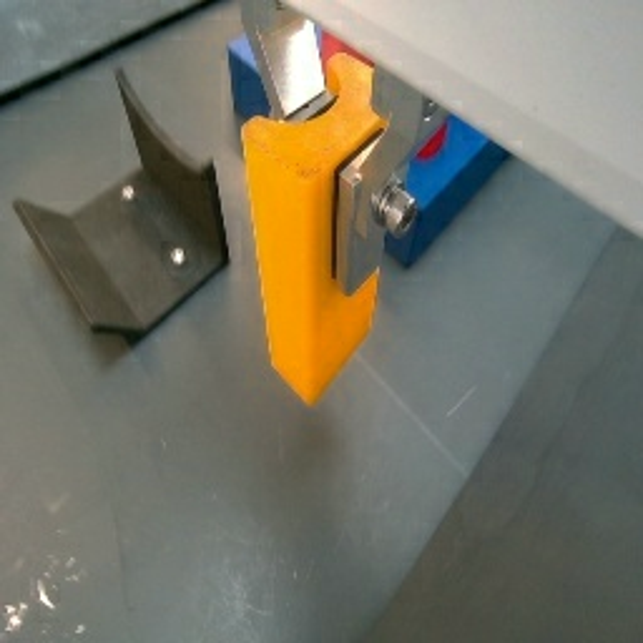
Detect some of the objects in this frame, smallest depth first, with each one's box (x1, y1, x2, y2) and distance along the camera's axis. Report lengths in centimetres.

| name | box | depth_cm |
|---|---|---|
| blue block | [229, 35, 507, 266] | 28.8 |
| black plastic bracket | [15, 70, 229, 337] | 31.0 |

